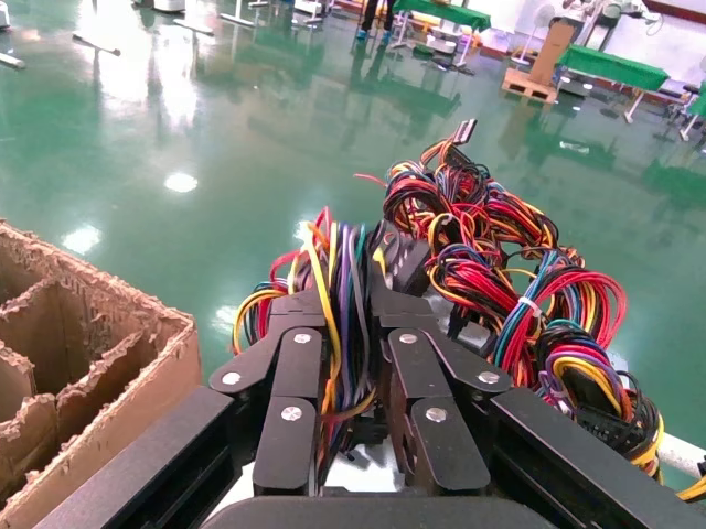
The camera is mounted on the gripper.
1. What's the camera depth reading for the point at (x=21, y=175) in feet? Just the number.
7.1
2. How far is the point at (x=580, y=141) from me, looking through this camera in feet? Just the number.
15.9
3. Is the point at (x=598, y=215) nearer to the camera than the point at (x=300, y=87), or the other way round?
point at (x=598, y=215)
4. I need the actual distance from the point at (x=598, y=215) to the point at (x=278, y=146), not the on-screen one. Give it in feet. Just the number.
7.5
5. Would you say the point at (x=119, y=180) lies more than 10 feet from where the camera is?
No.
